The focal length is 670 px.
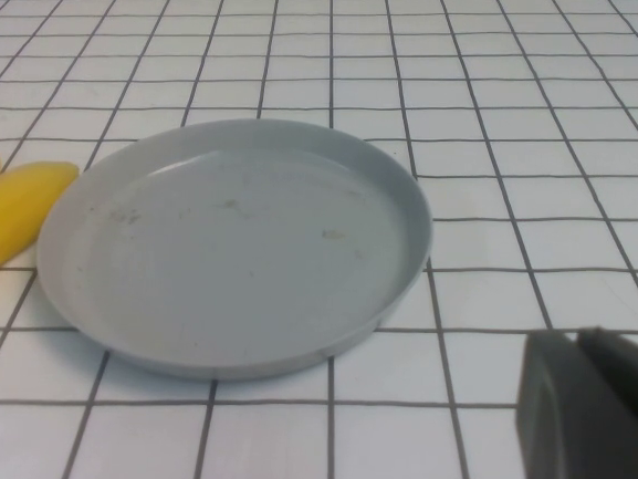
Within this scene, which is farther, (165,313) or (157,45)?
(157,45)

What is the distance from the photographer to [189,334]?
0.308 m

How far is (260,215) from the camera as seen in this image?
37.8 cm

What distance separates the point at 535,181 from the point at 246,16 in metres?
0.333

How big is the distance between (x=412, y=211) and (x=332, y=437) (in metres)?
0.140

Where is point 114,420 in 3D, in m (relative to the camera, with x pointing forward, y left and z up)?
(0.275, 0.084, -0.075)

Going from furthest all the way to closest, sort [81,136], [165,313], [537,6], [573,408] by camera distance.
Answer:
1. [537,6]
2. [81,136]
3. [165,313]
4. [573,408]

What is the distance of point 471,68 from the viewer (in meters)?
0.538

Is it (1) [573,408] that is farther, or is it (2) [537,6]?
(2) [537,6]

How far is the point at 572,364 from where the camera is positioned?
0.092m

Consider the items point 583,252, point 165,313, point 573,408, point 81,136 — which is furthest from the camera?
point 81,136

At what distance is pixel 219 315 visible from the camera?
1.041 ft

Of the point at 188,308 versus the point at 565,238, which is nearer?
the point at 188,308

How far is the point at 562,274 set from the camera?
0.347 metres

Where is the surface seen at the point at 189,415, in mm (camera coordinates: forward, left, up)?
(277, 54, -73)

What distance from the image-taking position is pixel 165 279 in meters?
0.336

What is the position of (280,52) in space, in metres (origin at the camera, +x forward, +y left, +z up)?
(0.560, 0.032, 0.154)

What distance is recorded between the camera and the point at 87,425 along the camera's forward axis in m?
0.273

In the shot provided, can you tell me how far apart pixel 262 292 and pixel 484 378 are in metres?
0.113

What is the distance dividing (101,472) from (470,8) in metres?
0.538

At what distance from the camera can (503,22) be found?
60.9 centimetres

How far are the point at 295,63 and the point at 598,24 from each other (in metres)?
0.277

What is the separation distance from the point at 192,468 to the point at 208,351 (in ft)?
0.187
